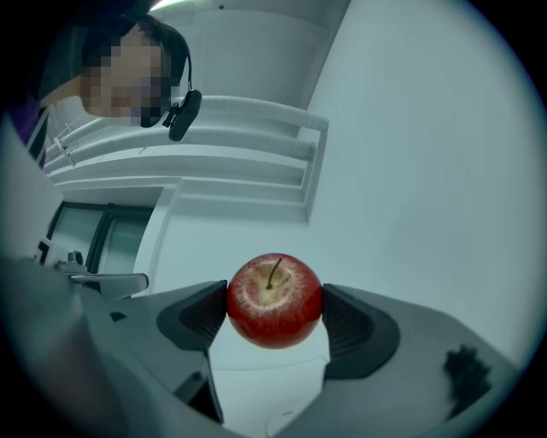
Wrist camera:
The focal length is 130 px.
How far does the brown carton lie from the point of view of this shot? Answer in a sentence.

I can't see the brown carton here.

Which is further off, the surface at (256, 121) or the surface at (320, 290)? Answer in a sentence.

From the camera's viewpoint, the farther of the surface at (256, 121) and the surface at (320, 290) is the surface at (256, 121).

